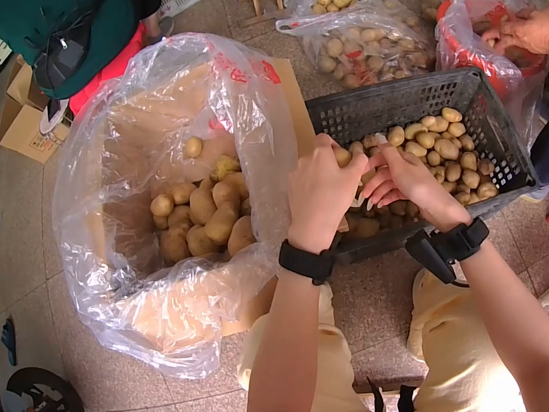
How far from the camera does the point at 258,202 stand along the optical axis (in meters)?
0.429

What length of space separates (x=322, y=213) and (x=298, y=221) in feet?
0.088

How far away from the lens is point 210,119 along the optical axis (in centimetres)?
62.9

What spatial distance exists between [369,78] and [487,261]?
79.0cm

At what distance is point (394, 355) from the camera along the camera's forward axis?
720 millimetres

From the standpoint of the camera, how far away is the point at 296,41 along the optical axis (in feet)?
3.448

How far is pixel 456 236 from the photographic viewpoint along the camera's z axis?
0.277 meters

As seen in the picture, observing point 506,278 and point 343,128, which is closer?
point 506,278

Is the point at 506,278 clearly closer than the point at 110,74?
Yes

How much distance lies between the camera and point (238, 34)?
45.45 inches

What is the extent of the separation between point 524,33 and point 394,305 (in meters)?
0.727

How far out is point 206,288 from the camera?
42.8cm

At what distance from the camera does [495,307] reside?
0.246 m

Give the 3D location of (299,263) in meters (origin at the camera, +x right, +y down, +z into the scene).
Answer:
(0.023, 0.054, 0.289)

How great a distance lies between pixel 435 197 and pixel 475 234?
5.9cm

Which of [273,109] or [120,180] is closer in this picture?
[273,109]

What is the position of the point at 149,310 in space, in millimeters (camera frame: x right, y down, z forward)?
(-204, 158, 443)

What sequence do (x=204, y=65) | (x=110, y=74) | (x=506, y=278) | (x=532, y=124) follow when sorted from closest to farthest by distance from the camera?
(x=506, y=278) < (x=204, y=65) < (x=532, y=124) < (x=110, y=74)

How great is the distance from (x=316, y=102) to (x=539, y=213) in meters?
0.752

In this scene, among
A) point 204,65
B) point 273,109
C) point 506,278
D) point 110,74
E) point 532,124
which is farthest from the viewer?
point 110,74

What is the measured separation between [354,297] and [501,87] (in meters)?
0.692

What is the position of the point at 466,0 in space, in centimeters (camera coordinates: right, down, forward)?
(47.4, -57.2, 58.4)

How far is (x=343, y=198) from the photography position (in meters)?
0.302
